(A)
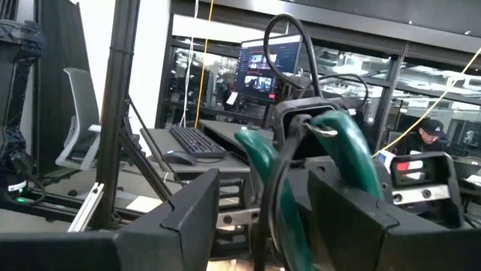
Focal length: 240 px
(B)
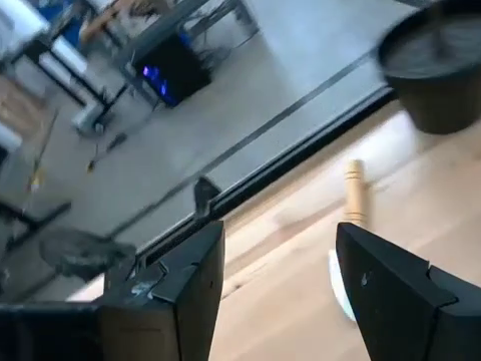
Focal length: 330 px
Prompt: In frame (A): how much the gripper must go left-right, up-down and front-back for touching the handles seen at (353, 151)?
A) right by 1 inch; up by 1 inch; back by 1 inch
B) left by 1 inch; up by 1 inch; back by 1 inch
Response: A) right by 1 inch; up by 1 inch; back by 1 inch

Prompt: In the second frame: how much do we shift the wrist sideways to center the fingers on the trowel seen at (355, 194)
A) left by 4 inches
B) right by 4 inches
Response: B) right by 4 inches

